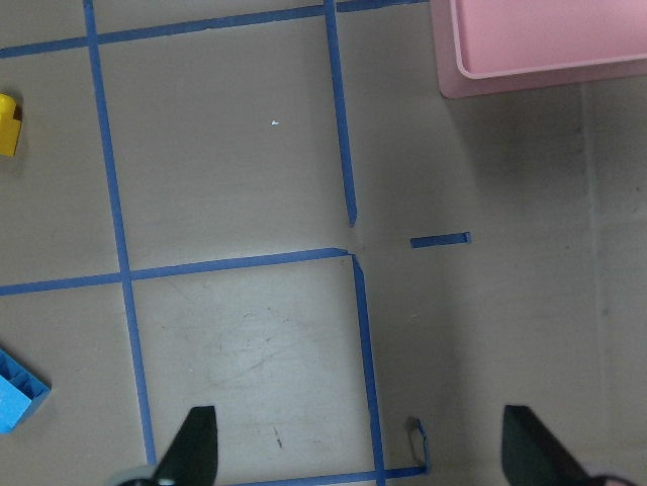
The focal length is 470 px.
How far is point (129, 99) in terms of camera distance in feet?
1.558

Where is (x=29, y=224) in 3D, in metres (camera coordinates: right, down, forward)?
(-0.308, -0.022, 0.487)

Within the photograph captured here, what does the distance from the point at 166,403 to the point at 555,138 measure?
483 mm

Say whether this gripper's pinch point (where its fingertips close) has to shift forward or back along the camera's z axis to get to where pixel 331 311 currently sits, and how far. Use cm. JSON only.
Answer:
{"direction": "forward", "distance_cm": 32.3}

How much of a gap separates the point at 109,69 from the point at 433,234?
0.367 meters

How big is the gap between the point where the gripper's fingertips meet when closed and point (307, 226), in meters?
0.329

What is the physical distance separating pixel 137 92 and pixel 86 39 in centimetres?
7.4

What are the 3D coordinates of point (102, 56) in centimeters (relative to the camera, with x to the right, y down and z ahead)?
(-22.6, -19.1, 47.3)

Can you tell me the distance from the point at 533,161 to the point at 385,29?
0.196 m

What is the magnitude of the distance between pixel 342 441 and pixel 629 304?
1.070ft

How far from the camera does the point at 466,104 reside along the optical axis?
0.466 m

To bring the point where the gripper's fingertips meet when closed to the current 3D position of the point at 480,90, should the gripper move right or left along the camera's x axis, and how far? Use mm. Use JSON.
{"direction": "right", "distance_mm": 126}

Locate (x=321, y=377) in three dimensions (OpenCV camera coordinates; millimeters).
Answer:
(-4, 138, 489)

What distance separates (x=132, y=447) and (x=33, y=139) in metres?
0.338

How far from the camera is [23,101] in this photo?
47.8 cm

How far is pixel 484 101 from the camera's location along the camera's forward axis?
0.465 meters

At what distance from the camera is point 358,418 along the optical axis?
490 mm

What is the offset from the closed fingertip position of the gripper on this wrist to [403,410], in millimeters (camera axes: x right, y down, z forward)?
(69, 115, 328)

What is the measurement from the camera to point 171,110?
474mm

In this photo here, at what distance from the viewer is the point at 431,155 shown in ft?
1.543

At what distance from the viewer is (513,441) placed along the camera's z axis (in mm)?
137

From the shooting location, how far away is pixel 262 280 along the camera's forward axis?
484mm
